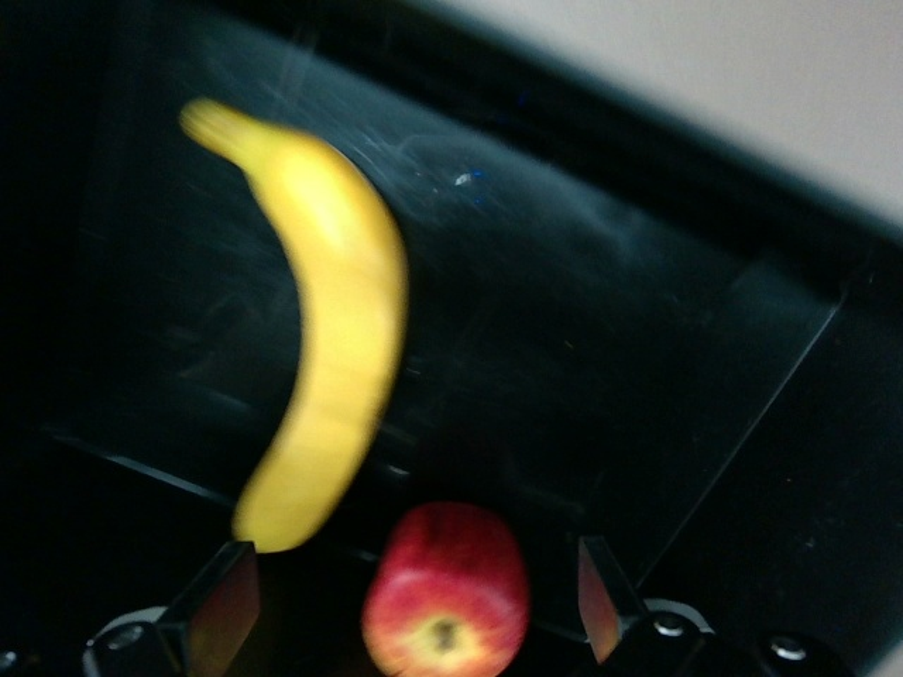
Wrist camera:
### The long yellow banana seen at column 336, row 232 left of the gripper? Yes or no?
Yes.

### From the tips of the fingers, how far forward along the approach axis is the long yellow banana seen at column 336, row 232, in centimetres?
The long yellow banana seen at column 336, row 232: 3.6 cm.

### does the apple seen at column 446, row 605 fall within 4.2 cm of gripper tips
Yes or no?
No.

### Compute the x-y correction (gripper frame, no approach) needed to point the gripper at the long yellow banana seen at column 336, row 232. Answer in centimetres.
Move the gripper 3.2 cm to the left and 9.9 cm up.

